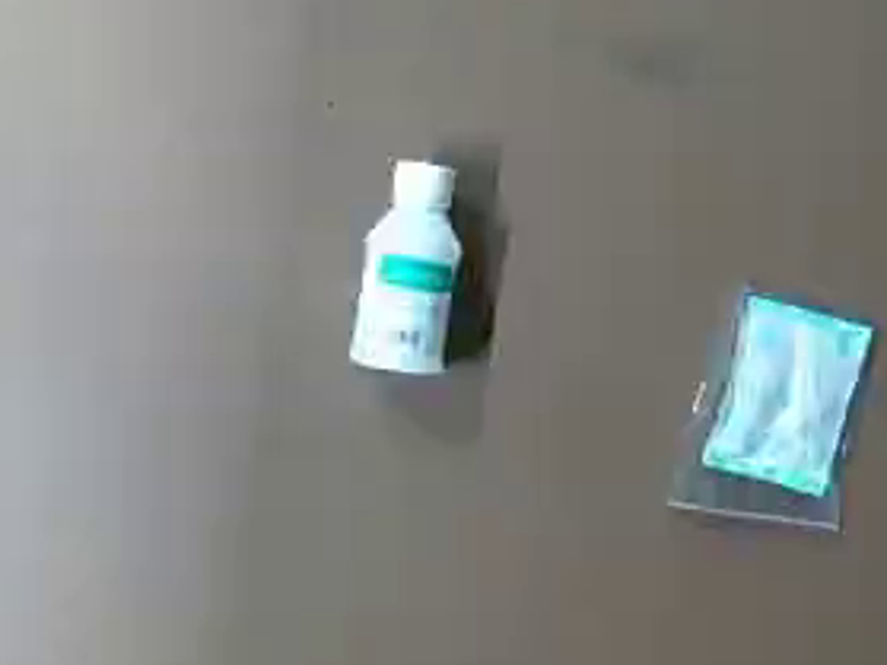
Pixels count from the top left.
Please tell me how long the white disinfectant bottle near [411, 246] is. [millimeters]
approx. 98 mm
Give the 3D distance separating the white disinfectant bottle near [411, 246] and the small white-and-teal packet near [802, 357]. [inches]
approx. 8.1 in
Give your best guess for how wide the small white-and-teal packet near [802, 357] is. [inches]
approx. 2.5 in
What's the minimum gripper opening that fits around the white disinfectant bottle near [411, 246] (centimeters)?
approx. 4.2 cm
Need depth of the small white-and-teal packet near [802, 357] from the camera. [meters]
approx. 0.621 m
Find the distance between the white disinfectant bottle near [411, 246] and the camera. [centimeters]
approx. 57.7 cm
